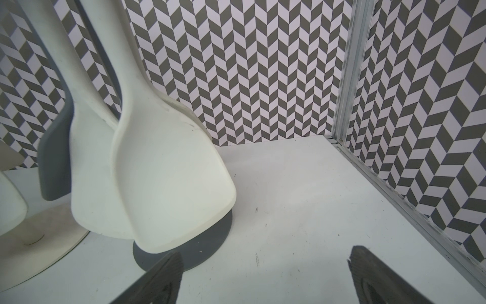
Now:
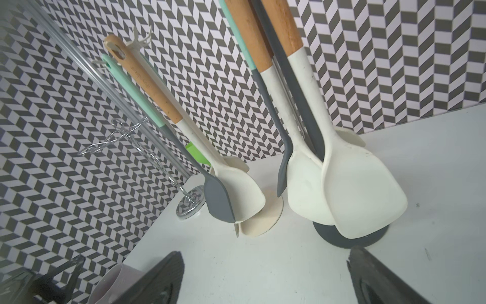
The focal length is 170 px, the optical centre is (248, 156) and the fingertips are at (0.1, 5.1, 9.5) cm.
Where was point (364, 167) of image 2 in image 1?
[185, 141]
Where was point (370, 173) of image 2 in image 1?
[193, 150]
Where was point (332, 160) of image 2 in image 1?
[133, 119]
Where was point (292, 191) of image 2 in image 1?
[79, 188]
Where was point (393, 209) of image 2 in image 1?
[219, 205]
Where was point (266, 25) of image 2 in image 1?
out of view
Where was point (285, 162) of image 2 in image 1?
[65, 129]
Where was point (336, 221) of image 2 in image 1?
[135, 227]
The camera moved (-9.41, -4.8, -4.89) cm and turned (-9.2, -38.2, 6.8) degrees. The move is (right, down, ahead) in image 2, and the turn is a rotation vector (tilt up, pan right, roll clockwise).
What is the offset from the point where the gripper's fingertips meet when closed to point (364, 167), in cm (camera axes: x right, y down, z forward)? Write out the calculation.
Same point in image 1: (185, 141)
Lens distortion: small
With the camera's turn undone = (185, 141) rotated by (9.2, 38.2, -6.8) degrees = (300, 113)
Parallax in x = 300 − 364 = -64 px
Pixels from centre = 300 − 248 = 52 px
Depth = (focal length × move right − pixels from centre × move ahead) / parallax = (170 × (-9.41) − 52 × (-4.89)) / (-64) = (-1599.7 − (-254.28)) / (-64) = -1345.42 / (-64) = 21.0 cm
Right of the camera = (x − centre x) × depth / focal length = (364 − 248) × 21.0 / 170 = 14.3 cm
Down from the camera = (y − centre y) × depth / focal length = (167 − 156) × 21.0 / 170 = 1.4 cm
Offset = (right, down, depth) − fingertips = (14.3, 1.4, 21.0) − (0.1, 5.1, 9.5) = (14.2, -3.7, 11.5) cm
If I closed now, would that point be between the fingertips? no
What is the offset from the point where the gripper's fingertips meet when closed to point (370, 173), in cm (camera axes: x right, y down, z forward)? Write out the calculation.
Same point in image 1: (193, 150)
Lens distortion: small
With the camera's turn undone = (193, 150) rotated by (9.2, 38.2, -6.8) degrees = (309, 121)
Parallax in x = 309 − 370 = -61 px
Pixels from centre = 309 − 248 = 61 px
Depth = (focal length × move right − pixels from centre × move ahead) / parallax = (170 × (-9.41) − 61 × (-4.89)) / (-61) = (-1599.7 − (-298.29)) / (-61) = -1301.41 / (-61) = 21.3 cm
Right of the camera ≈ 15.3 cm
Down from the camera ≈ 1.9 cm
Offset = (right, down, depth) − fingertips = (15.3, 1.9, 21.3) − (0.1, 5.1, 9.5) = (15.2, -3.2, 11.8) cm
If I closed now, would that point be between the fingertips? no
